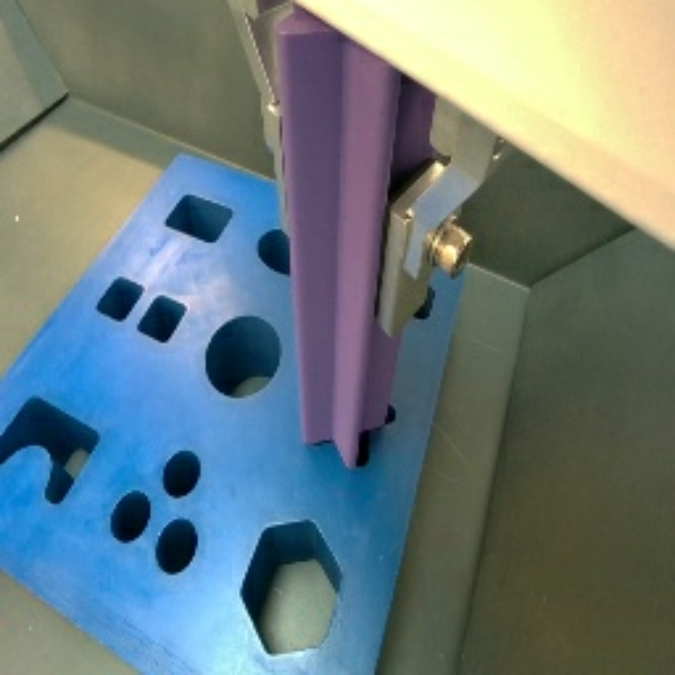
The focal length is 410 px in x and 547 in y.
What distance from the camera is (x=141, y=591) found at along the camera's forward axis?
18.0cm

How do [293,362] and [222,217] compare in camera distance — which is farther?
[222,217]

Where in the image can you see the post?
[338, 264]

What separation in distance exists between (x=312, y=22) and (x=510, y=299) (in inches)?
10.58

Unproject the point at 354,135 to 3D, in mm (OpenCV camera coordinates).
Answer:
(7, -40, 108)

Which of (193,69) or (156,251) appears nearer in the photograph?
(156,251)

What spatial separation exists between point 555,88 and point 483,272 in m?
0.283

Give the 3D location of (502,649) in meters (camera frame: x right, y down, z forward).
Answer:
(0.082, 0.111, 0.193)

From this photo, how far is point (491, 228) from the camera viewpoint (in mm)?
318

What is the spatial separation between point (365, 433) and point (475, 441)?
10.2cm

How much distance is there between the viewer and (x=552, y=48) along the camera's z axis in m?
0.065

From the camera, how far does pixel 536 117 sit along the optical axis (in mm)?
67

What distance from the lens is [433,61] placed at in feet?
0.247

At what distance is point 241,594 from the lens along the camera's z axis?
0.182 meters

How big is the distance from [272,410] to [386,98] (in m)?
0.151

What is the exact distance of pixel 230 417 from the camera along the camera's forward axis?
220mm

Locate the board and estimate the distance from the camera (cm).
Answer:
[159,396], 22.5 cm

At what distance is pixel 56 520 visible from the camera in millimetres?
194

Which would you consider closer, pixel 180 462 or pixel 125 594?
pixel 125 594
